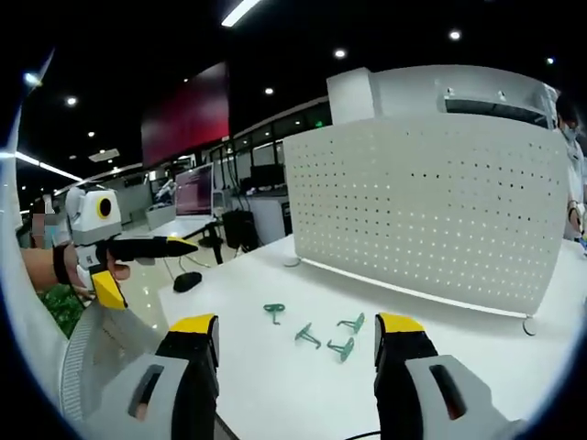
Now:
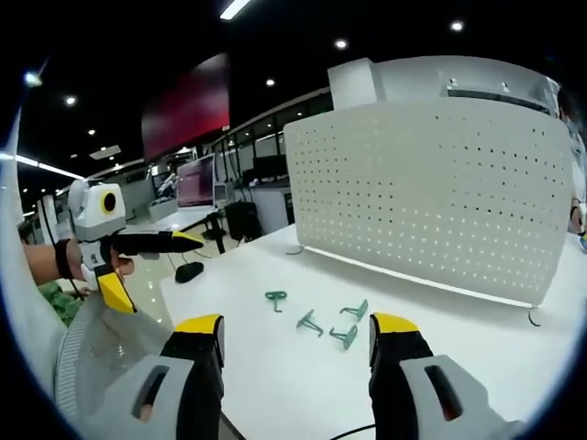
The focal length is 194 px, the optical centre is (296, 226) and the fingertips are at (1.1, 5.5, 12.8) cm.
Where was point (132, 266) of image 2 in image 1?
[128, 272]
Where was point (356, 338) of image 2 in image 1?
[353, 350]
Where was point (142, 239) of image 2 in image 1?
[138, 244]
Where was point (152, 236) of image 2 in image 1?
[147, 241]
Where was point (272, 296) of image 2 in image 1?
[271, 308]
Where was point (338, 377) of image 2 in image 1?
[336, 387]
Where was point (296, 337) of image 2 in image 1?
[294, 349]
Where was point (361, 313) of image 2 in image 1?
[358, 325]
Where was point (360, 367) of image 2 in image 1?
[356, 378]
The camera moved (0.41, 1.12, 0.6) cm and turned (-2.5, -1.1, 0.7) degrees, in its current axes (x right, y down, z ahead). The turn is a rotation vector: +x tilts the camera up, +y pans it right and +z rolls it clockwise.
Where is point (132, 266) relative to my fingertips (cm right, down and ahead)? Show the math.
Match in image 1: (128, 272)
Lens distortion: too large to triangulate
Estimated depth ≈ 20.0 cm
Right of the camera ≈ -23.5 cm
Down from the camera ≈ 5.7 cm
From the fingertips = (right, down, depth) − fingertips = (-23.5, 5.7, 20.0) − (1.1, 5.5, 12.8) = (-24.6, 0.2, 7.2) cm
Between the fingers? no
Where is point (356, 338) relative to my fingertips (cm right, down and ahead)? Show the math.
Match in image 1: (353, 350)
Lens distortion: too large to triangulate
Estimated depth ≈ 25.5 cm
Right of the camera ≈ 9.3 cm
Down from the camera ≈ 17.4 cm
From the fingertips = (right, down, depth) − fingertips = (9.3, 17.4, 25.5) − (1.1, 5.5, 12.8) = (8.2, 11.9, 12.7) cm
Between the fingers? no
